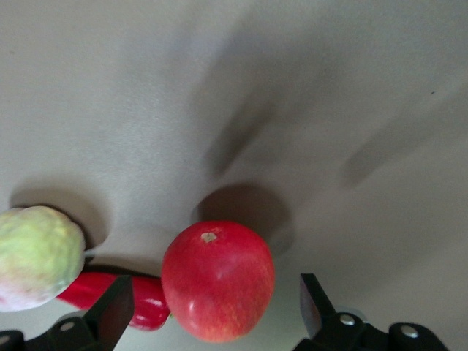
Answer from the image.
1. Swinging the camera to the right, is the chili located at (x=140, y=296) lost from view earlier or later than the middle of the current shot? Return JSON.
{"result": "earlier"}
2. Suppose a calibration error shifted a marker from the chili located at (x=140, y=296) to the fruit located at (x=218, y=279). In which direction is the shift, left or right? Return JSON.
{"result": "right"}
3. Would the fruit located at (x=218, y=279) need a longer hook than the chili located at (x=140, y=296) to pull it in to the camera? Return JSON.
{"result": "no"}
